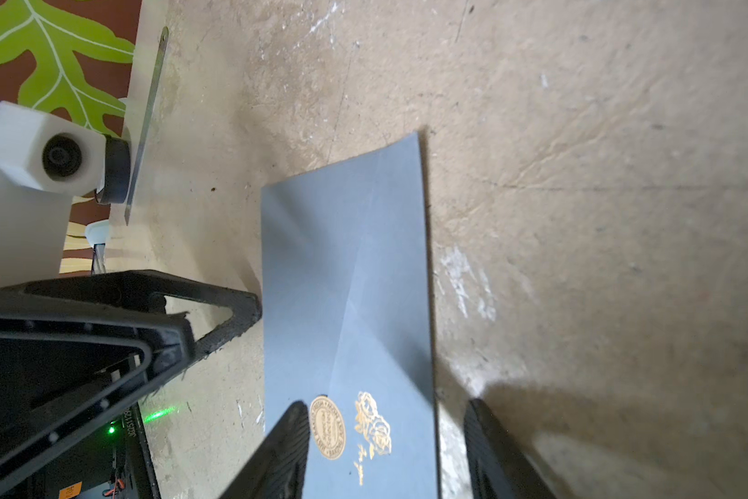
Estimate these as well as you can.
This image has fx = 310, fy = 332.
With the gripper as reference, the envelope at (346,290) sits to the left.
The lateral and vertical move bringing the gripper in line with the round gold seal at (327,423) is 2.7 centimetres to the left and 4.4 centimetres down.
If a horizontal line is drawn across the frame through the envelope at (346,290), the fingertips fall below it.
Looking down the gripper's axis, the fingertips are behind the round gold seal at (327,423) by 2.9 centimetres.
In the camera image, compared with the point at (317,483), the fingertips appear higher.
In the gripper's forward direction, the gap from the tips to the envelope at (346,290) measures 4.9 centimetres.
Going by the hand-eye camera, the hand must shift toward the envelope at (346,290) up.
